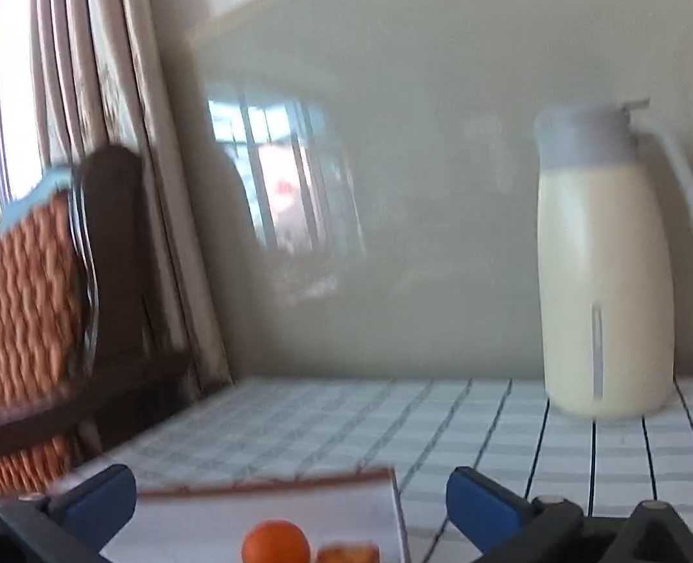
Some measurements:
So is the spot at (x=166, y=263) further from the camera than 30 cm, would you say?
Yep.
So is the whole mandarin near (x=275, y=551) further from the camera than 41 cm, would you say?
Nope.
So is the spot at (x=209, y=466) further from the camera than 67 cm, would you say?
Nope.
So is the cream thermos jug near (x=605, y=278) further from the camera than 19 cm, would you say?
Yep.
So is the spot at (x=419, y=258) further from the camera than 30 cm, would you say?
Yep.
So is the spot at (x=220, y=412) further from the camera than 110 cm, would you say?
Nope.
